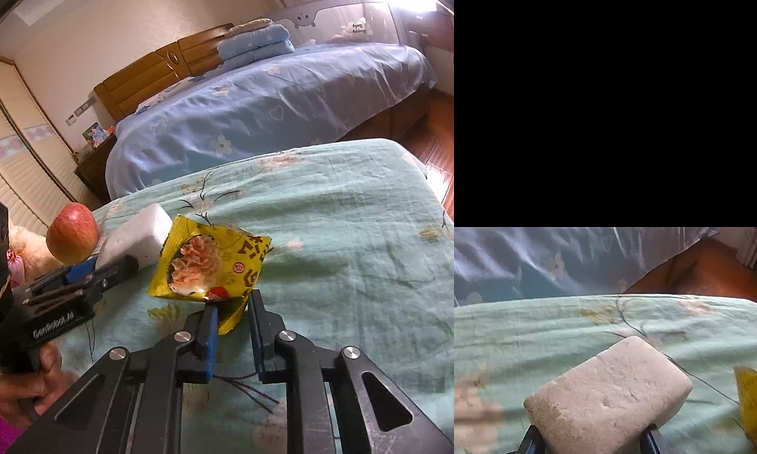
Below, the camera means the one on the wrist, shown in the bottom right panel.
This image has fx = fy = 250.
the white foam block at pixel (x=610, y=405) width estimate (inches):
1.6
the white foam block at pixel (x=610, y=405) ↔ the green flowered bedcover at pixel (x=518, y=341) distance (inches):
3.4
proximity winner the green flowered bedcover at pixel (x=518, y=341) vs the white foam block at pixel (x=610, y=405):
white foam block
